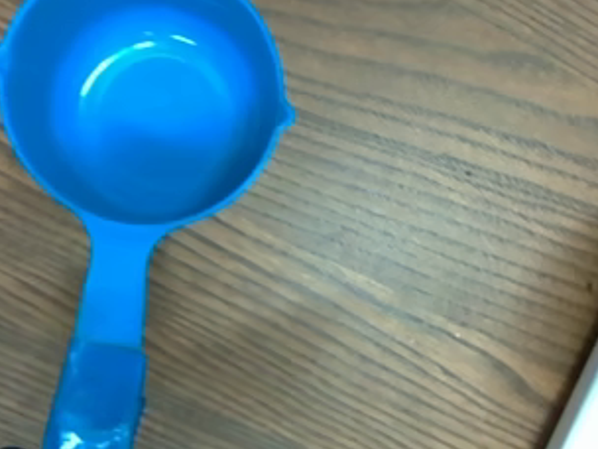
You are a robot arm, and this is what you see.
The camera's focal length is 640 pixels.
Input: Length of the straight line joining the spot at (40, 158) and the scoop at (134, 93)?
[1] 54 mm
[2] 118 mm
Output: 1
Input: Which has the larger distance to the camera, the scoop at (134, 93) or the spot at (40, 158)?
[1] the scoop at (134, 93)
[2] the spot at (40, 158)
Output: 1
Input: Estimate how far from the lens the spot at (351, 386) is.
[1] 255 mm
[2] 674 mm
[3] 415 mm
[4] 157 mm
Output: 1
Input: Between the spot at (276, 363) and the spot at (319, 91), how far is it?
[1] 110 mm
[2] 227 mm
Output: 1
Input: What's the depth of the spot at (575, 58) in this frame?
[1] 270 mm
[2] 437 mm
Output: 1
